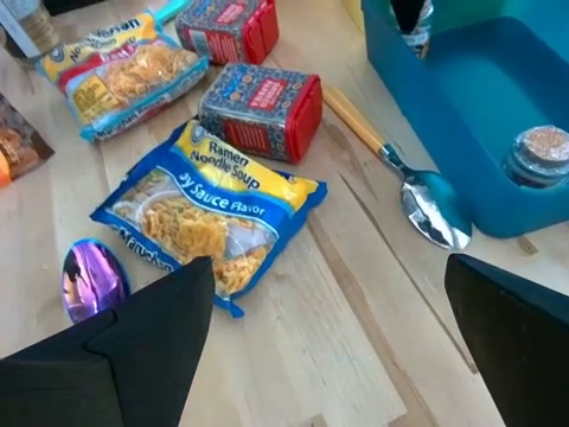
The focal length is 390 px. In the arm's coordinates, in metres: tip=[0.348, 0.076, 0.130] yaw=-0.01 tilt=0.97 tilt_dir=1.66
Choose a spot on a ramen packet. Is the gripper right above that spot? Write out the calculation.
Ramen packet: pixel (205, 214)
Spot straight below the gripper: (359, 380)
Gap right in the image ≈ -0.092 m
Gap up in the image ≈ 0.099 m
Image right, in the arm's axes = (cos(yaw), sin(yaw)) = (cos(-0.01), sin(-0.01)) = (1.000, -0.010)
Image up, in the arm's axes = (-sin(yaw), cos(yaw)) = (0.010, 1.000)
Move = gap right × image right + gap up × image up = -0.092 × (1.000, -0.010) + 0.099 × (0.010, 1.000) = (-0.091, 0.100) m
Goal = tip + move = (0.348, 0.076) + (-0.091, 0.100) = (0.257, 0.176) m
Distance to move = √((-0.091)² + 0.100²) = 0.135 m
Lined up (within 0.02 m)? 0.135 ≥ 0.02, so no
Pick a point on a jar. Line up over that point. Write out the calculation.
Jar: pixel (545, 155)
Spot straight below the gripper: (359, 380)
Gap right in the image ≈ 0.121 m
Gap up in the image ≈ 0.109 m
Image right, in the arm's axes = (cos(yaw), sin(yaw)) = (cos(-0.01), sin(-0.01)) = (1.000, -0.010)
Image up, in the arm's axes = (-sin(yaw), cos(yaw)) = (0.010, 1.000)
Move = gap right × image right + gap up × image up = 0.121 × (1.000, -0.010) + 0.109 × (0.010, 1.000) = (0.122, 0.108) m
Goal = tip + move = (0.348, 0.076) + (0.122, 0.108) = (0.470, 0.184) m
Distance to move = √(0.122² + 0.108²) = 0.163 m
Lined up to begin with (within 0.02 m)? 0.163 ≥ 0.02, so no
